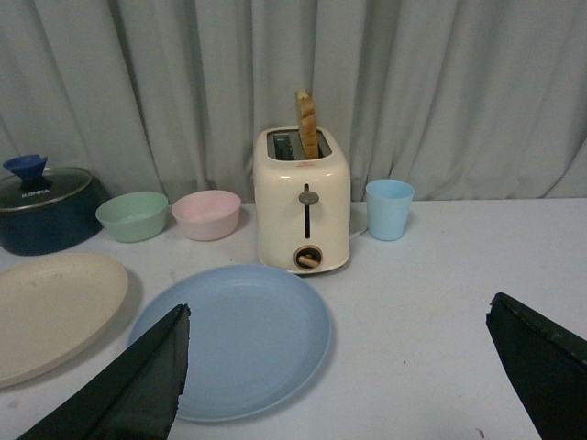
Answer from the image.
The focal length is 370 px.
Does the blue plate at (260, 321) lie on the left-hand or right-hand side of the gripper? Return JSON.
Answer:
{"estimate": "left"}
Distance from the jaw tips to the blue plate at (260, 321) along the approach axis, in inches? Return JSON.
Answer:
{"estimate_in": 10.0}
